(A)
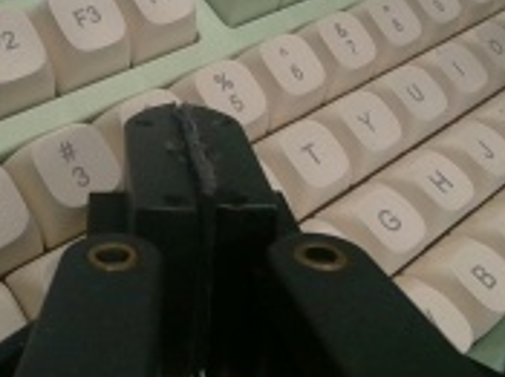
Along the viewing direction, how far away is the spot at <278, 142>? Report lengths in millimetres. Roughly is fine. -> 131
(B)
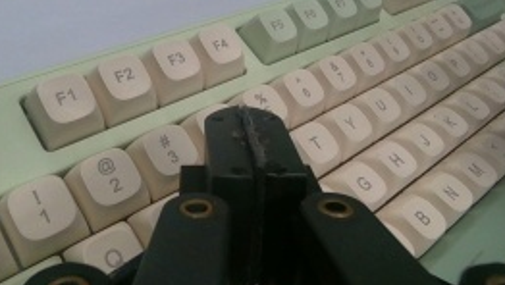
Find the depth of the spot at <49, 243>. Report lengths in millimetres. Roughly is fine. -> 94
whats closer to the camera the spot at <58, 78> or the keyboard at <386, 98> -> spot at <58, 78>
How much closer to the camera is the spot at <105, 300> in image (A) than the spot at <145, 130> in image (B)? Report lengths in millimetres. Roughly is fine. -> 61
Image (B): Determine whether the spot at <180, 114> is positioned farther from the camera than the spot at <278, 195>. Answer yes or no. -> Yes
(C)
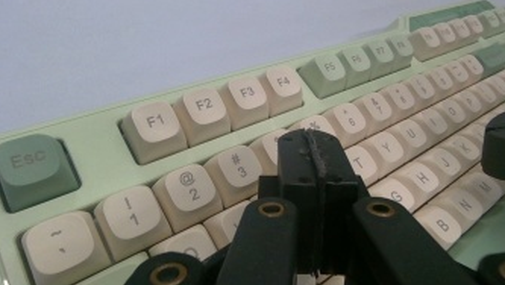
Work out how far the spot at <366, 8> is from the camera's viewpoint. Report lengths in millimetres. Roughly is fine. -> 279
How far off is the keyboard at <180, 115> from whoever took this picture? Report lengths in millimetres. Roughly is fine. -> 122
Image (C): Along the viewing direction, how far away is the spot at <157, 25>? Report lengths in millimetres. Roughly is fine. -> 205
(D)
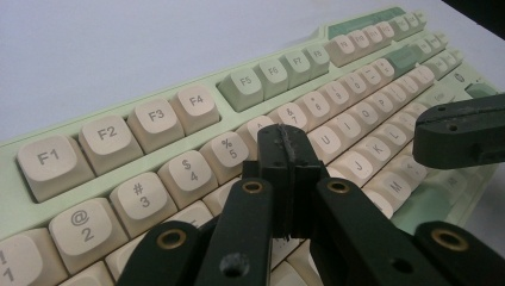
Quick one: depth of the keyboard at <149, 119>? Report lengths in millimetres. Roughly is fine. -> 102
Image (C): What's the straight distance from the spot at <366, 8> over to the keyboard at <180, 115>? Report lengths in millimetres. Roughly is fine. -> 226
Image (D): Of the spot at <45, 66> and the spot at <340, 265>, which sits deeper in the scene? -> spot at <45, 66>
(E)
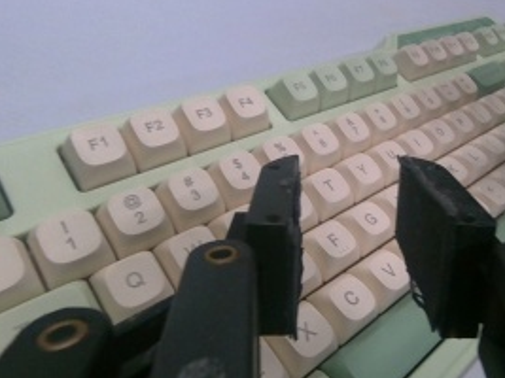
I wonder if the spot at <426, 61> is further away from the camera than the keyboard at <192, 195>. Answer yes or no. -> Yes
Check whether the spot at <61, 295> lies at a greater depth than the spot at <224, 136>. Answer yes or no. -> No
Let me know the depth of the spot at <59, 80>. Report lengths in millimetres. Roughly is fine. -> 208
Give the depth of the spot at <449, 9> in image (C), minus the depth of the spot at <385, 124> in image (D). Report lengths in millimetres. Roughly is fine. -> 88
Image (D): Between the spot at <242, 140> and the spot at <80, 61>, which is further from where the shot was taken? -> spot at <80, 61>
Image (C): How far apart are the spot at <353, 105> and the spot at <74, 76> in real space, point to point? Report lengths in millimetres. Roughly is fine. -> 136
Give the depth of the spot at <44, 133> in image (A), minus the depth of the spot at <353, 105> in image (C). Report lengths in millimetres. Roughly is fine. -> -40
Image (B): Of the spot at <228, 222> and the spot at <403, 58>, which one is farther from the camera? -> spot at <403, 58>
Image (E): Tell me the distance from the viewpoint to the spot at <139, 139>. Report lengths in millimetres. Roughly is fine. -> 141
